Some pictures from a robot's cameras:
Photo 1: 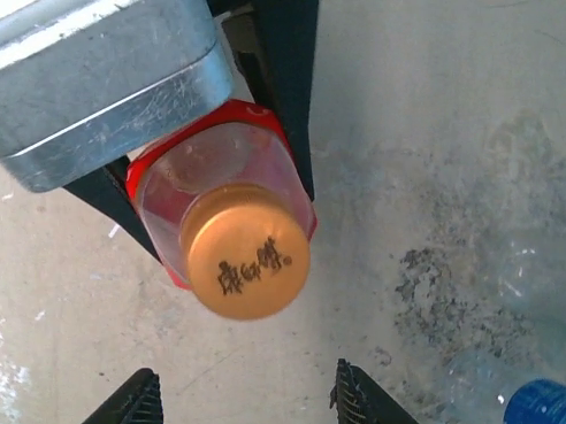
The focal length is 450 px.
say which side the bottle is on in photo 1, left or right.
right

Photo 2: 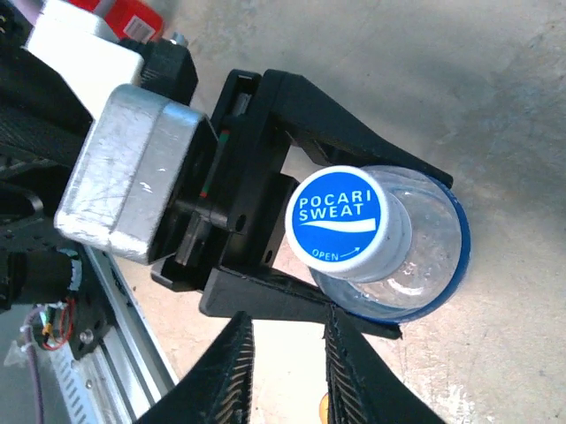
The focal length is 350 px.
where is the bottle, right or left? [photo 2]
right

